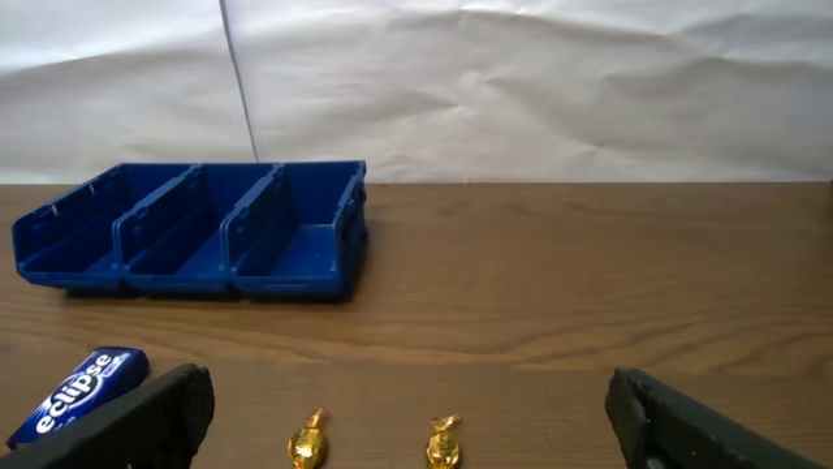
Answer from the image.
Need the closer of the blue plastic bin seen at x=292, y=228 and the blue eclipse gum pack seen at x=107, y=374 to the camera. blue eclipse gum pack
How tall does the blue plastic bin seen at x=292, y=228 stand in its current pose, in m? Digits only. 0.082
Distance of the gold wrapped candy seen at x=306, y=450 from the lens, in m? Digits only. 0.258
